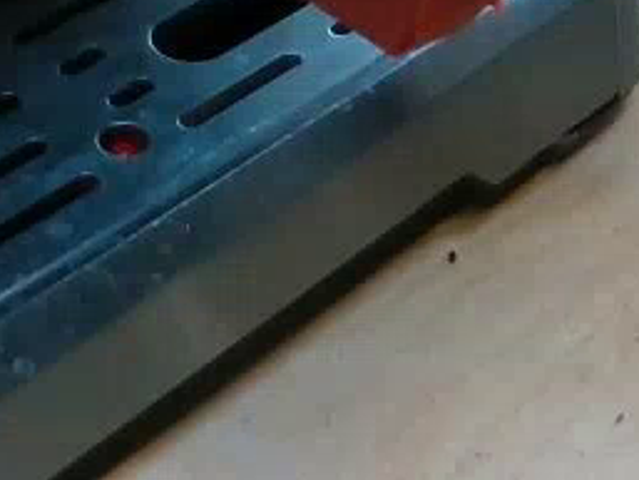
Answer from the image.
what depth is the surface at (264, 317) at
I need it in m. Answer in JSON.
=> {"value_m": 0.337}
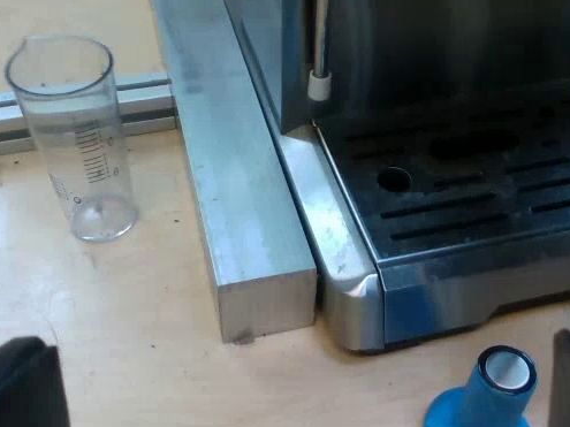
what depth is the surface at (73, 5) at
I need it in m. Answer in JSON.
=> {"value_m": 0.609}
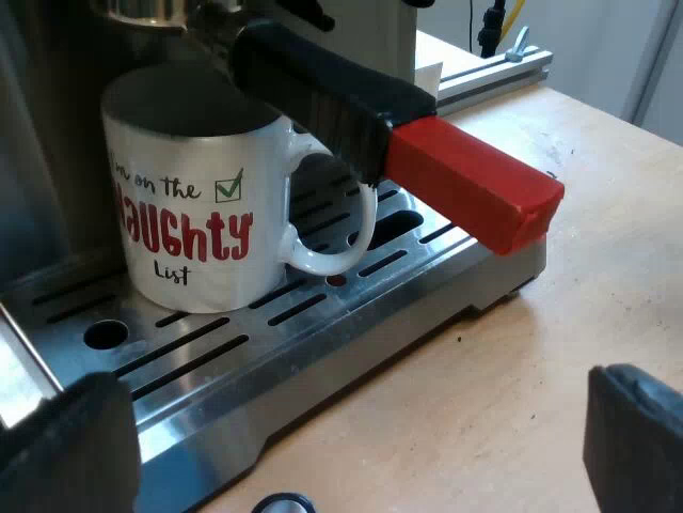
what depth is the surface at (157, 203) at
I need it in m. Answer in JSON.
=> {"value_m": 0.275}
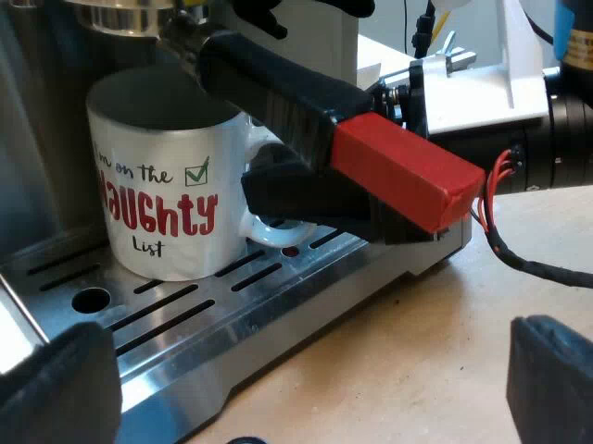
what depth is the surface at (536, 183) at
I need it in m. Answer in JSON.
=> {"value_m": 0.250}
